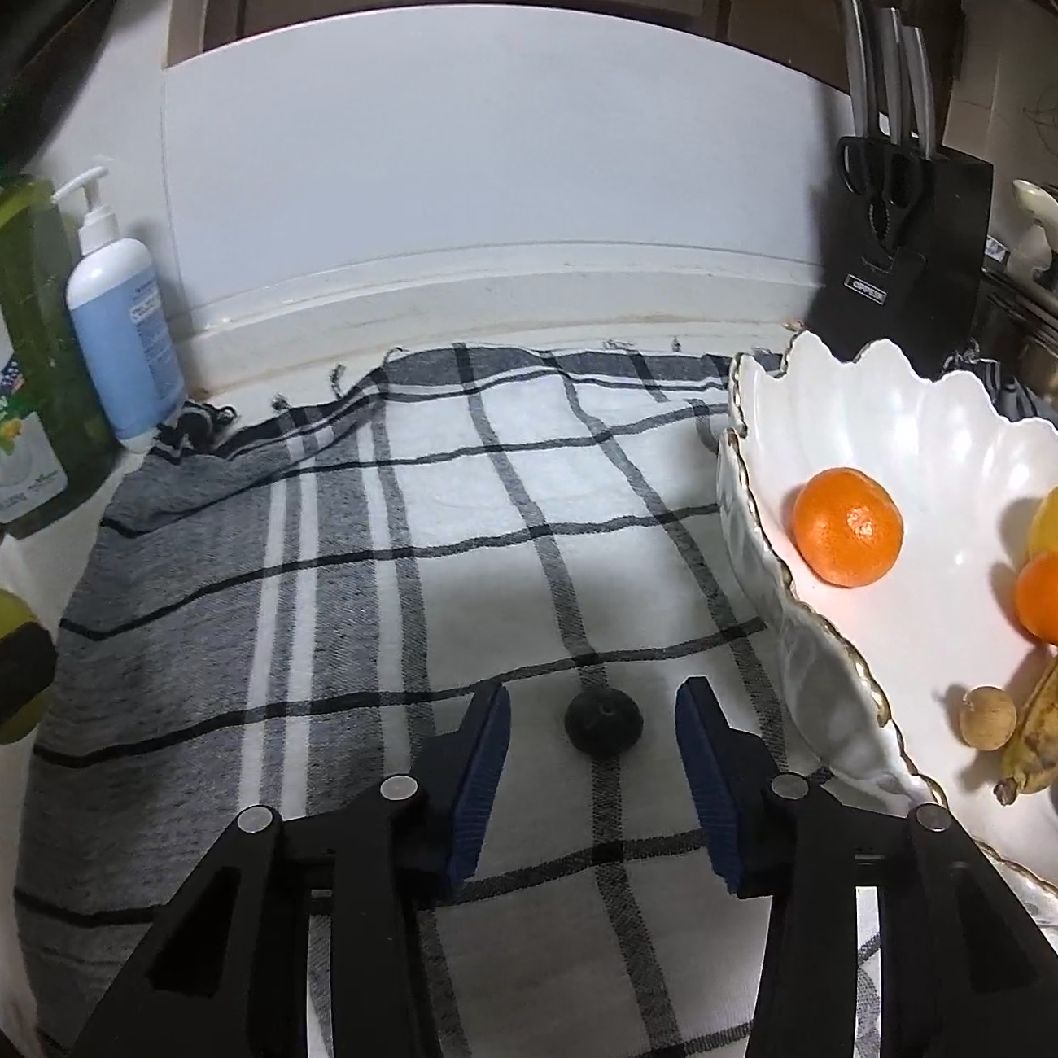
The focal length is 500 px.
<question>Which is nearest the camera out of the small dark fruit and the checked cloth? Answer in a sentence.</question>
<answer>Looking at the small dark fruit and the checked cloth, what sits nearer the lens is the small dark fruit.</answer>
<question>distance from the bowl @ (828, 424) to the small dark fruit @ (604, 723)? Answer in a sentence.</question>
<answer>Between the bowl and the small dark fruit, the distance is 16.5 cm.</answer>
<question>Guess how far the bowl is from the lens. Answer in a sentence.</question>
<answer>The distance between the lens and the bowl is 20.6 cm.</answer>
